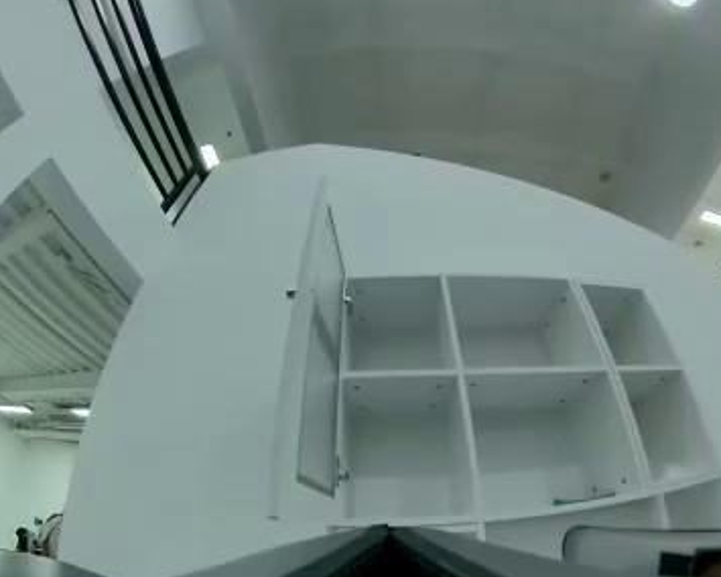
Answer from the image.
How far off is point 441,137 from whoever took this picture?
Approx. 462.3 cm.
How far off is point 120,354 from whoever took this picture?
Approx. 115.6 cm.
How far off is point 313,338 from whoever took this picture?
Approx. 46.7 cm.
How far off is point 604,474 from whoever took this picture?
Approx. 53.6 cm.
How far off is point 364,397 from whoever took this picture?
Approx. 73.3 cm.
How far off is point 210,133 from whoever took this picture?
Approx. 462.8 cm.
